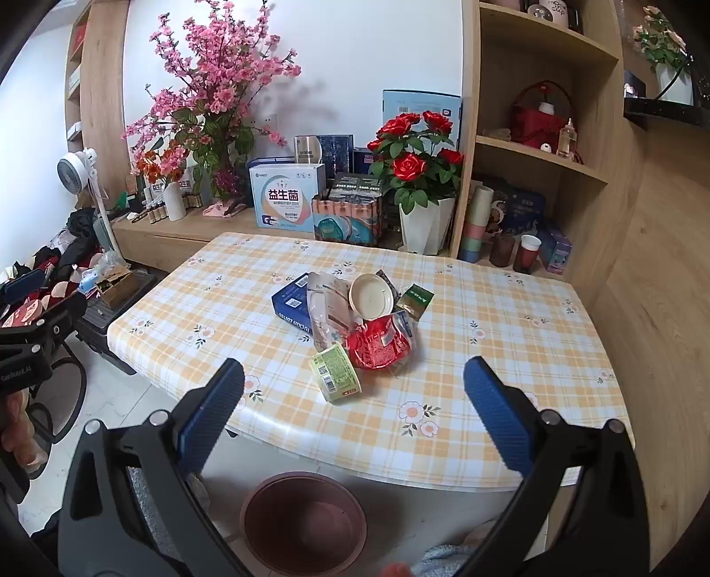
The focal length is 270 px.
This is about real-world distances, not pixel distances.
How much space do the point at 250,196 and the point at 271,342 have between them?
0.91 m

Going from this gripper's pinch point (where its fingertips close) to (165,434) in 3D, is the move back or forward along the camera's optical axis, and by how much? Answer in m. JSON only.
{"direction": "back", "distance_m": 0.070}

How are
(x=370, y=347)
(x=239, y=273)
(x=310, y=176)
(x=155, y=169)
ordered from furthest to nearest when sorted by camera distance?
(x=155, y=169) → (x=310, y=176) → (x=239, y=273) → (x=370, y=347)

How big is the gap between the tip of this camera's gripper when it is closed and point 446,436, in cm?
31.3

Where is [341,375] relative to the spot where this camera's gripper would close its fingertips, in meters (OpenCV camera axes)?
(-0.020, 0.087, 0.232)

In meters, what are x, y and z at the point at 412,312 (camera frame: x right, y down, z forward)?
(0.118, 0.057, 0.552)

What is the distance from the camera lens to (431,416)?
0.37 metres

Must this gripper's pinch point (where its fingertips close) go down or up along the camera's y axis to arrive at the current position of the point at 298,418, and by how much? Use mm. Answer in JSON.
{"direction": "down", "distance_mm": 164}

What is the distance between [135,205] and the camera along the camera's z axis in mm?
1298

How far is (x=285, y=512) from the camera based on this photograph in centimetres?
53.1

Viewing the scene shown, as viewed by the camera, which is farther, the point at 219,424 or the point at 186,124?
the point at 186,124

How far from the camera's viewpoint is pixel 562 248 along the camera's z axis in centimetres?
69.4

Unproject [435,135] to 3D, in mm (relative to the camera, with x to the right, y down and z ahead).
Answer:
(215, -400, 631)

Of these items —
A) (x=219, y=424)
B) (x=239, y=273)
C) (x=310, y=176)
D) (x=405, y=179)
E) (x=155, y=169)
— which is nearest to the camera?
(x=219, y=424)

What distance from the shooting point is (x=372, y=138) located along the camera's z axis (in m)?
0.96

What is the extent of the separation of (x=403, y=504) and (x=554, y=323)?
2.149 feet

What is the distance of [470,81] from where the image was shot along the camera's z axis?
49.7 cm

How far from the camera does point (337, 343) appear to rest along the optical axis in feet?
1.29

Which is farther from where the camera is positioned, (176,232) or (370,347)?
(176,232)

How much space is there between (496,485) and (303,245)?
2.505 feet

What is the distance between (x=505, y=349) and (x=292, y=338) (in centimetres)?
41.9

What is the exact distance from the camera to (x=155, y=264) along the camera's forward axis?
1230mm

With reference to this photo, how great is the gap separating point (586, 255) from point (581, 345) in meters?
0.32

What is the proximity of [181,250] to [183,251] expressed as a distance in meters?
0.01

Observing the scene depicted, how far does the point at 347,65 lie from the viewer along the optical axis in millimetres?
805

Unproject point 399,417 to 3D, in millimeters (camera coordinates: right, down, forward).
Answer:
(67, 200, 374)

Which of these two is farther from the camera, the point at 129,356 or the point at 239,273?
the point at 239,273
